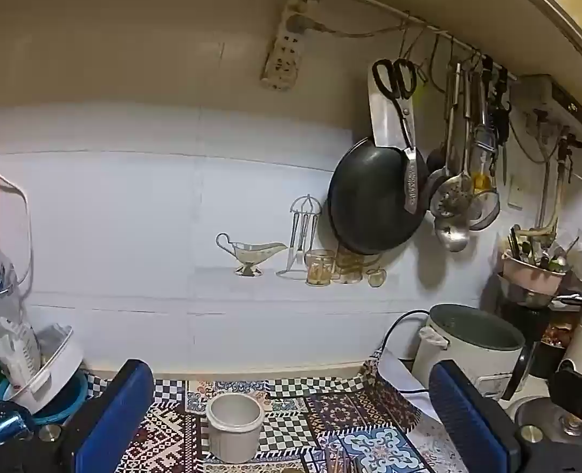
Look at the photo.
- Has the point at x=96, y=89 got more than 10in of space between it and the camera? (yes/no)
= yes
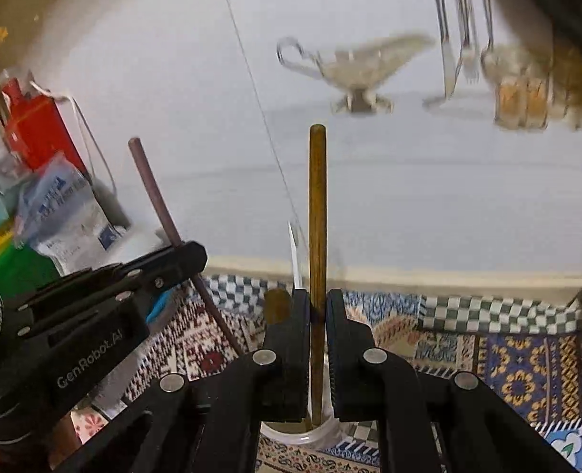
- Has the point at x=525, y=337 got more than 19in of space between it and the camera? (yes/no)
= no
